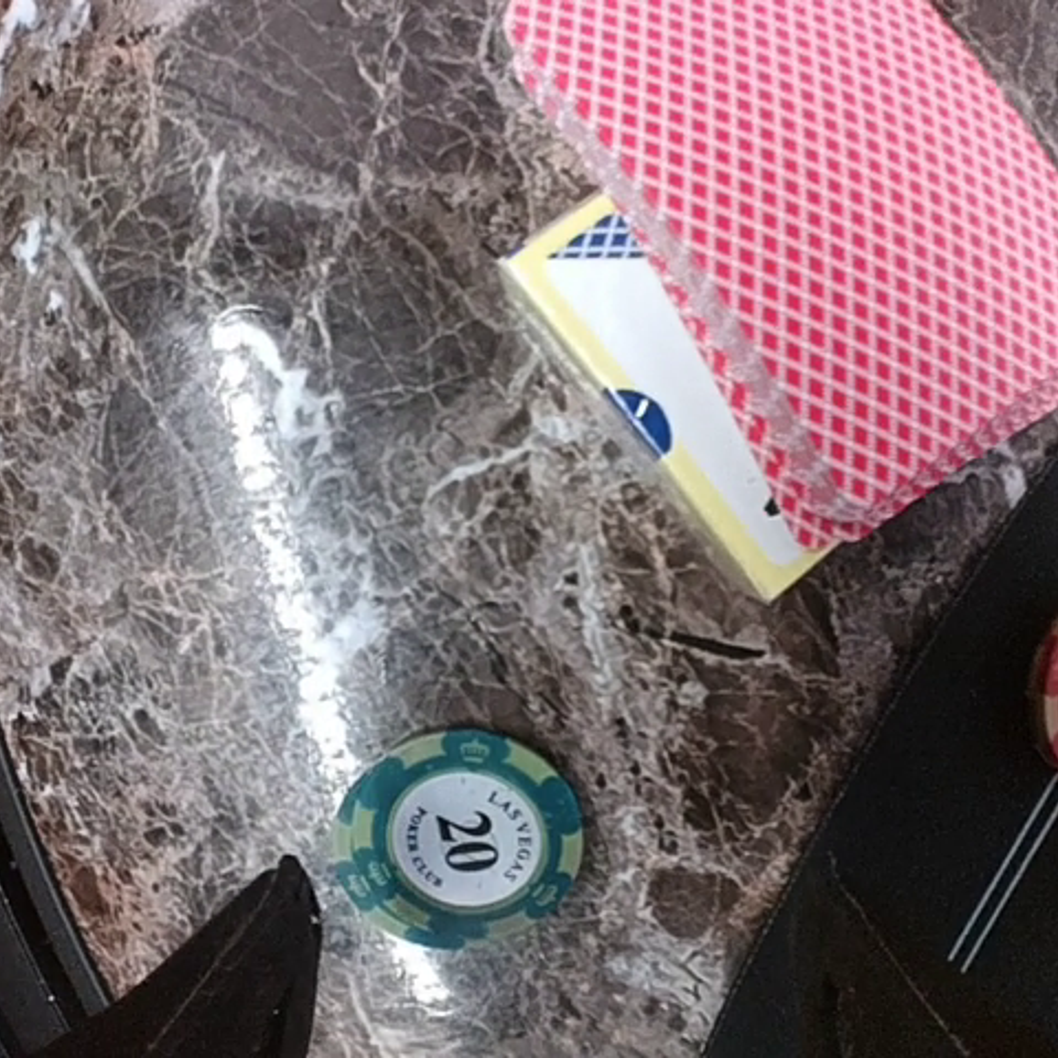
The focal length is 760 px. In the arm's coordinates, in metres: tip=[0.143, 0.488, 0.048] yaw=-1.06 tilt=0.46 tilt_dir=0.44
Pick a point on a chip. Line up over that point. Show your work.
Chip: at (457, 836)
Spot straight below the gripper: (551, 840)
Gap right in the image ≈ -0.016 m
Gap up in the image ≈ 0.001 m
Image right, in the arm's axes = (cos(yaw), sin(yaw)) = (cos(-1.06), sin(-1.06)) = (0.489, -0.872)
Image up, in the arm's axes = (-sin(yaw), cos(yaw)) = (0.872, 0.489)
Move = gap right × image right + gap up × image up = -0.016 × (0.489, -0.872) + 0.001 × (0.872, 0.489) = (-0.007, 0.014) m
New position = tip + move = (0.143, 0.488) + (-0.007, 0.014) = (0.136, 0.502) m
Distance to move = √((-0.007)² + 0.014²) = 0.016 m
Lined up before moving (within 0.02 m)? 0.016 < 0.02, so yes
